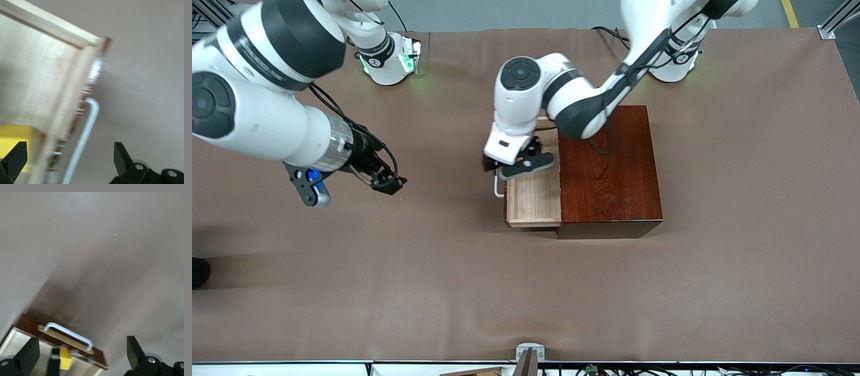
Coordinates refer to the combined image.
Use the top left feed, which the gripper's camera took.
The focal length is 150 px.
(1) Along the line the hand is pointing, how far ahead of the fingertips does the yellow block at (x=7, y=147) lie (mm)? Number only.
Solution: 62
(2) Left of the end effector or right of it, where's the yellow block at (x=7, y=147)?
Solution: left
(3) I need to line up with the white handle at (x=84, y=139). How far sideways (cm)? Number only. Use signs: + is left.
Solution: -2.2
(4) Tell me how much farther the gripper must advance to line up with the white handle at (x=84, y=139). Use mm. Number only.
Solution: 209
